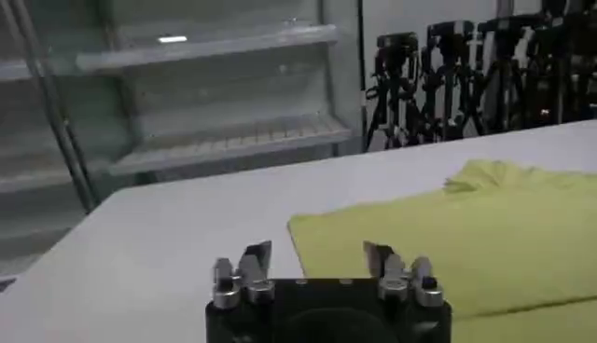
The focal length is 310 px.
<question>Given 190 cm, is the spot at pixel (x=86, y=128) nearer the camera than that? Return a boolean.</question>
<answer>true</answer>
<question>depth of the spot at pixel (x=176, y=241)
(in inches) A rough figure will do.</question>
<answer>roughly 18 in</answer>
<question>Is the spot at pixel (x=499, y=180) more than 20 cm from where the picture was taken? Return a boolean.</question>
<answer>true</answer>
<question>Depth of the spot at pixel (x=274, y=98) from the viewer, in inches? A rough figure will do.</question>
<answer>roughly 57 in</answer>
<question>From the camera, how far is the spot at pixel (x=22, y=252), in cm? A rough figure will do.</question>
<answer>roughly 127 cm</answer>
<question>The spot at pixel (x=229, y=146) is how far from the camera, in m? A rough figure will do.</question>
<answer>roughly 1.15 m</answer>
